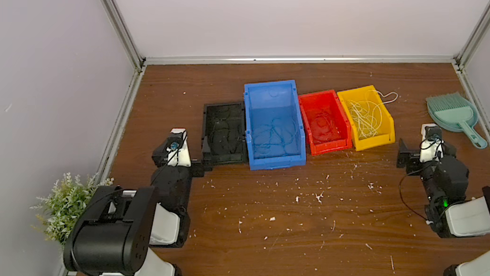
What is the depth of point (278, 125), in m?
1.067
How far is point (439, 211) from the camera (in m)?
0.709
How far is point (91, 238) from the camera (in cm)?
46.1
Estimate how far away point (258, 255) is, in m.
0.824
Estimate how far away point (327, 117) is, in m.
1.055
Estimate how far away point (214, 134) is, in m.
1.042
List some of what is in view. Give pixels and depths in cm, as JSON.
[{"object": "blue cable", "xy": [280, 136], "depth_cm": 103.7}, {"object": "red cable", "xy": [323, 127], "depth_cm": 105.4}, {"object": "blue plastic bin", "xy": [274, 124], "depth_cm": 106.5}, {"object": "red plastic bin", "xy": [328, 131], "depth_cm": 104.1}, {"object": "small green potted plant", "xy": [58, 209], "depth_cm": 72.2}, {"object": "yellow plastic bin", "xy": [373, 126], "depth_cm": 104.5}]
